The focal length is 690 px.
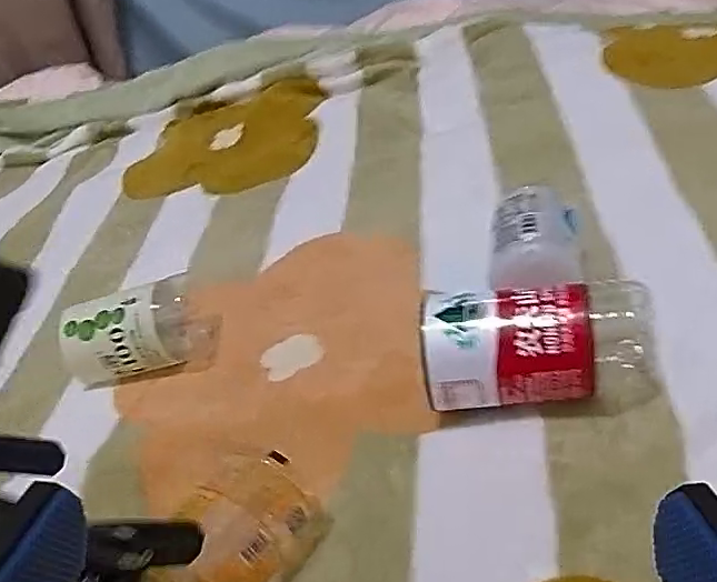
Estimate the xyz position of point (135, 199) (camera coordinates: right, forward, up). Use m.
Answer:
(-0.244, 0.717, 0.100)

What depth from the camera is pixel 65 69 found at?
0.98m

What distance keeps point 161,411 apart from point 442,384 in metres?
0.20

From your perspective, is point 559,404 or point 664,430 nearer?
point 664,430

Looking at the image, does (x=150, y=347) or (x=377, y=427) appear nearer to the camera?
(x=377, y=427)

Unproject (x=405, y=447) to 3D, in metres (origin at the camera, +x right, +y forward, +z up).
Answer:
(0.025, 0.366, -0.085)

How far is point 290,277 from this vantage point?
0.54 metres

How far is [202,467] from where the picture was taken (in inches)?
15.31

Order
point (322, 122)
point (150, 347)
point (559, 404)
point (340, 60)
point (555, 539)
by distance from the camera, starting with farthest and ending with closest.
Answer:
point (340, 60) → point (322, 122) → point (150, 347) → point (559, 404) → point (555, 539)

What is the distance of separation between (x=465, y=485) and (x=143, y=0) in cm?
124.2

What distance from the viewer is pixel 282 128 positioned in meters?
0.75

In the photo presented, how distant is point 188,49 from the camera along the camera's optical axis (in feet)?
4.28

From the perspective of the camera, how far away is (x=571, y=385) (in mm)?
337

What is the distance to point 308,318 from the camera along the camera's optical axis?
0.49m

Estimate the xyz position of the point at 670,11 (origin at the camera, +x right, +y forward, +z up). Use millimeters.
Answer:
(420, 799, 378)

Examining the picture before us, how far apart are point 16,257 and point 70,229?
2.68 inches

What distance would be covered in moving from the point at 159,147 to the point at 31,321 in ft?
1.05

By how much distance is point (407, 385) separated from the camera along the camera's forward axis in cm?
40.2

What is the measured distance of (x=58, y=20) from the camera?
110.0 centimetres

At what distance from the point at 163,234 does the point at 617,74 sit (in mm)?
473

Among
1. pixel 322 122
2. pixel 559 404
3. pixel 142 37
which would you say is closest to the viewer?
pixel 559 404

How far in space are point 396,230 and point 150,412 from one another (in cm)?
24.2
